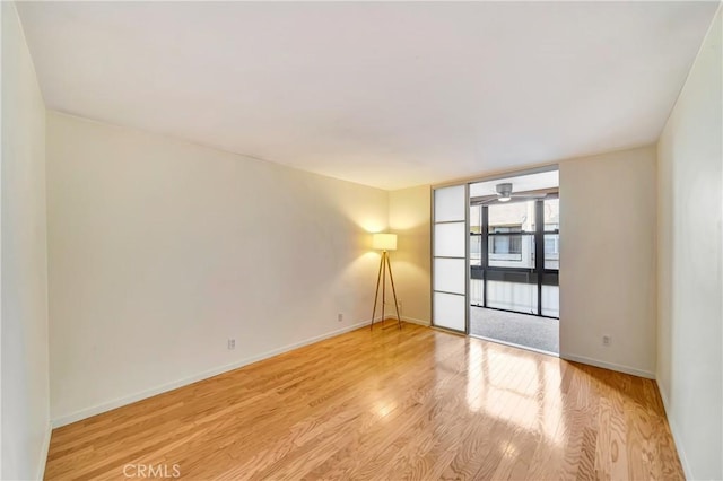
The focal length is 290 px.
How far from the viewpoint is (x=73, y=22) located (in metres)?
1.38

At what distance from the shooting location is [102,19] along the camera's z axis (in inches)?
53.4

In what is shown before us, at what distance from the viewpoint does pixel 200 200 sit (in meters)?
3.01

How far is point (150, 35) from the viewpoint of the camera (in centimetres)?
146

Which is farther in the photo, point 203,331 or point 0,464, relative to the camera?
point 203,331

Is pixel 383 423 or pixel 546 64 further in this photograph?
pixel 383 423

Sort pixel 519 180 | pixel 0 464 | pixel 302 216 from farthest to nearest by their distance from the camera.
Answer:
pixel 519 180
pixel 302 216
pixel 0 464

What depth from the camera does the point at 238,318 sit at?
3293 millimetres

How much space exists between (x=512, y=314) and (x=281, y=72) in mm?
5732

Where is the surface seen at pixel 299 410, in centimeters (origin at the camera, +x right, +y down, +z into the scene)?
(-51, 142, 245)

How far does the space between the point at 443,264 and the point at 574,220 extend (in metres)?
1.90

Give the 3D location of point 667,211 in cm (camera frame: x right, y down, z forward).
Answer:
(256, -24, 246)

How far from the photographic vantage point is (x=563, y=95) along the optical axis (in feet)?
6.57

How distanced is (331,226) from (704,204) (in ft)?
11.8

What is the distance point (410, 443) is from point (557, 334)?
3.55 metres

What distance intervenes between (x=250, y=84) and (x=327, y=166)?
1.94 meters

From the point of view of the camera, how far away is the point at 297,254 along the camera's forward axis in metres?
3.90

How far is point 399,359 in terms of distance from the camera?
3.50 m

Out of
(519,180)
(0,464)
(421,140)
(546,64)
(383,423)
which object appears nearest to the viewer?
(0,464)

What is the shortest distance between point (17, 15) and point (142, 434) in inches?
101

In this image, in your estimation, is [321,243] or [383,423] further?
[321,243]

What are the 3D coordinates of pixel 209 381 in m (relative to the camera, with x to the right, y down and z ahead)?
(-1.54, 1.42, 2.97)

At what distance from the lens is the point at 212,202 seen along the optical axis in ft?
10.2
